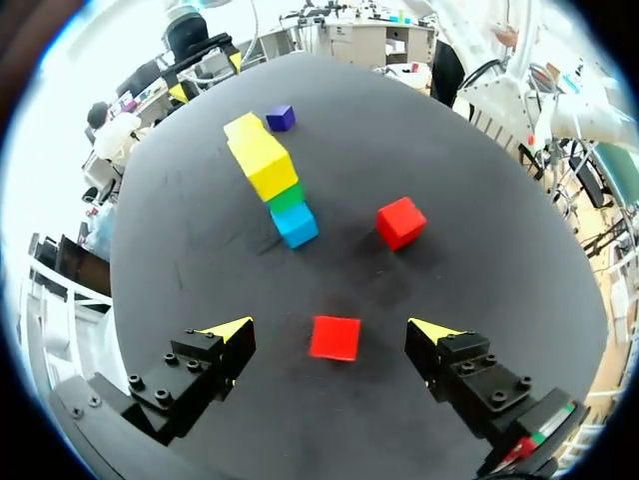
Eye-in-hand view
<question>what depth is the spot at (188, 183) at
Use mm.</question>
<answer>265mm</answer>
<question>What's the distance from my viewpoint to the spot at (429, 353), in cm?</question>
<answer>8cm</answer>
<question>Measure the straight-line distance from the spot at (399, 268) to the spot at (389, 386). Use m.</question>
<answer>0.10m</answer>
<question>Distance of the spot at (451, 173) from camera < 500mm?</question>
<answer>yes</answer>
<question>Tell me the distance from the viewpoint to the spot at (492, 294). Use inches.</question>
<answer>6in</answer>
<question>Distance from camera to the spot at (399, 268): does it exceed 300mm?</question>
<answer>no</answer>
